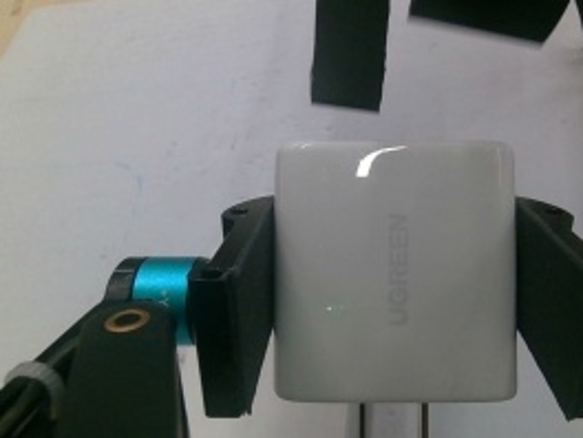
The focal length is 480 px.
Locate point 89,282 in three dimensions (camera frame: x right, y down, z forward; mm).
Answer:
(-129, 41, 327)

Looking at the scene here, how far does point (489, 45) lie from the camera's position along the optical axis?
0.321 metres

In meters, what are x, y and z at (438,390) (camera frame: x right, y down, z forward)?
(0.028, 0.033, 0.089)

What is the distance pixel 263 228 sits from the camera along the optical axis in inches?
3.69

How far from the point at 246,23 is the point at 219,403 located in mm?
379

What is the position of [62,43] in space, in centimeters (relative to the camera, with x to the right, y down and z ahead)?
(-20.7, -16.1, 46.9)

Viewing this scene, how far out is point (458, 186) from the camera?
91 mm

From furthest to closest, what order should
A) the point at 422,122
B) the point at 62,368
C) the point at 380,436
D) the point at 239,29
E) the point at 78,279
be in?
the point at 239,29
the point at 78,279
the point at 422,122
the point at 380,436
the point at 62,368

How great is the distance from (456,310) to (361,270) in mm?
20

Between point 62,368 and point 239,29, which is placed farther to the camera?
point 239,29

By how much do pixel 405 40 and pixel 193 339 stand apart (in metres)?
0.317

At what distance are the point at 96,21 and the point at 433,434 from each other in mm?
453

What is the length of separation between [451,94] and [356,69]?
17.9 cm

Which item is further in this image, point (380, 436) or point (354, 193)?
point (380, 436)

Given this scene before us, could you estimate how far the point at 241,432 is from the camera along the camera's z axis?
22.0 cm

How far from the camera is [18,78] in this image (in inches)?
18.18

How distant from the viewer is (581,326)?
0.232 feet

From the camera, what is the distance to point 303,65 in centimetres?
36.4

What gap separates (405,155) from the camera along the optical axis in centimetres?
9.3

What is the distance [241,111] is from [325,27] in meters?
0.211

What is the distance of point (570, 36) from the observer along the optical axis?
0.303m

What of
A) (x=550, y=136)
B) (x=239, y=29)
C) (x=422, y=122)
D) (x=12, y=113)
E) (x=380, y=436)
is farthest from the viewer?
(x=12, y=113)

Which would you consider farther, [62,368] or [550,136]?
[550,136]
